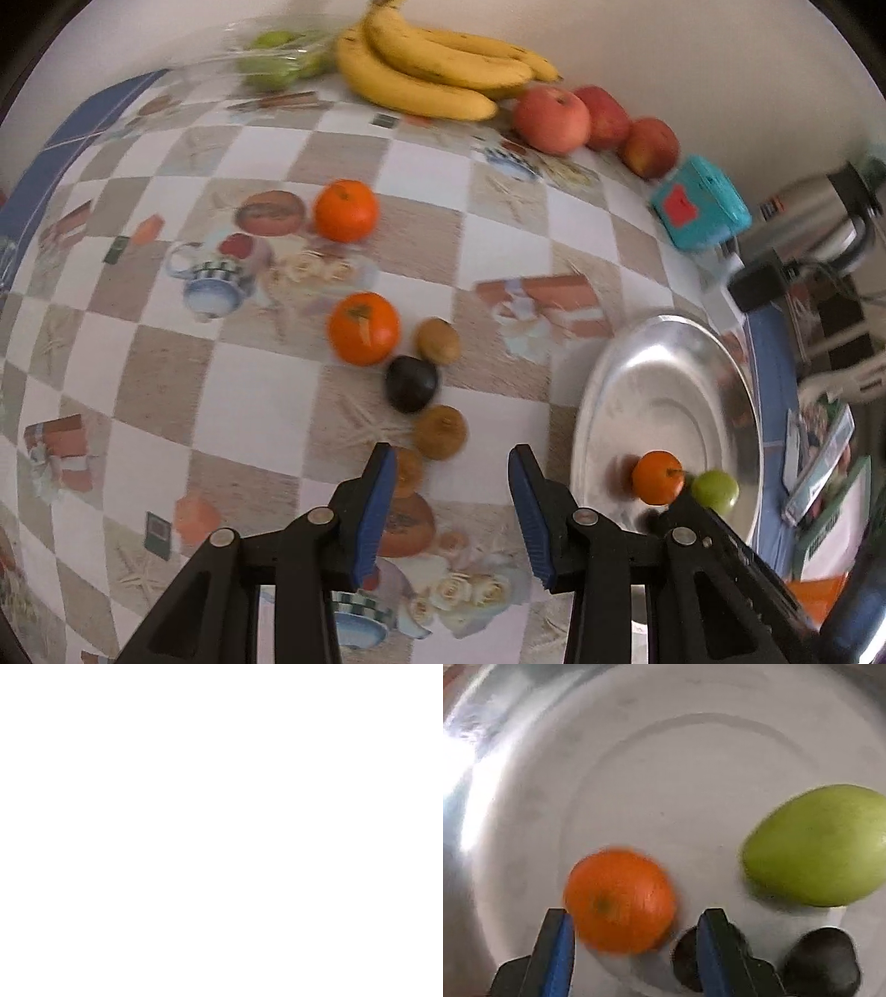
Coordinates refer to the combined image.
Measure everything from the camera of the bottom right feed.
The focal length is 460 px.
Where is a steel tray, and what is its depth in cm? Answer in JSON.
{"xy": [709, 665], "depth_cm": 18.9}
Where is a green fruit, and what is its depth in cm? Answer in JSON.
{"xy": [824, 845], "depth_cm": 12.5}
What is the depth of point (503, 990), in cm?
8.5
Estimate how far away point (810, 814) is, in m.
0.130
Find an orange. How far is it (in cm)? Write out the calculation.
Pixel: (621, 901)
Edges: (599, 851), (644, 953)
Size in the image = √((644 − 599)² + (953 − 851)²) = 111 px
Actual size ≈ 3.6 cm
Distance = focal length × actual size ÷ size in the image = 460 × 3.6 ÷ 111 = 14.9 cm
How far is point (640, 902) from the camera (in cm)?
13.9
